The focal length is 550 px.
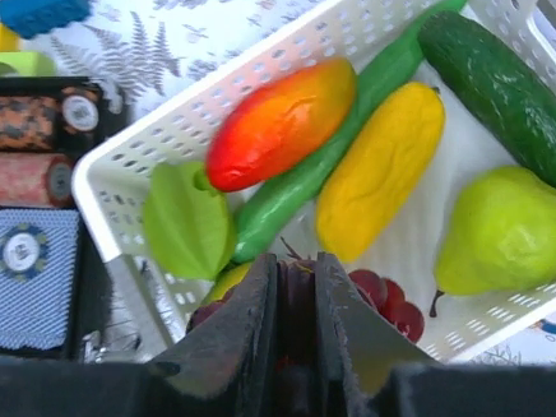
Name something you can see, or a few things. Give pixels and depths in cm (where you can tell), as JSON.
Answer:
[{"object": "white lattice basket", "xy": [318, 45], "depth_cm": 33.9}, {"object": "mango", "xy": [281, 121], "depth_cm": 32.9}, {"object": "dark grapes", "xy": [392, 301]}]

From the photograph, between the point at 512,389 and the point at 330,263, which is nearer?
the point at 512,389

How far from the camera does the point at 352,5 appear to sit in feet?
1.056

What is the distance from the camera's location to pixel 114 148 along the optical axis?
1.102ft

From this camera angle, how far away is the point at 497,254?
0.298 meters

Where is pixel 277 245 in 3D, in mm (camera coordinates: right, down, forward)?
(0, 25, 386)

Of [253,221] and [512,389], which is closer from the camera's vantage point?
[512,389]

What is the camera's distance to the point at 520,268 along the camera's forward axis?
0.294 meters

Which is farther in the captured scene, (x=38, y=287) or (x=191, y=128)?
(x=38, y=287)

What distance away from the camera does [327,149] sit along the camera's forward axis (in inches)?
13.98

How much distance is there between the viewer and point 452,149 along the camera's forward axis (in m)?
0.369

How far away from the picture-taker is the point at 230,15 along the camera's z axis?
1.386ft

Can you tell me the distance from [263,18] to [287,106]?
122mm

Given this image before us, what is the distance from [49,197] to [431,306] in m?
0.272

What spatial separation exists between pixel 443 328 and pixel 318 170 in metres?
0.131

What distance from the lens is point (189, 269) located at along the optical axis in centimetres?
33.0

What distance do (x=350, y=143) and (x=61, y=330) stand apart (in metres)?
0.235

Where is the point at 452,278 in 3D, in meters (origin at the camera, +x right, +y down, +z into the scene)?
(0.107, 0.043, 0.335)
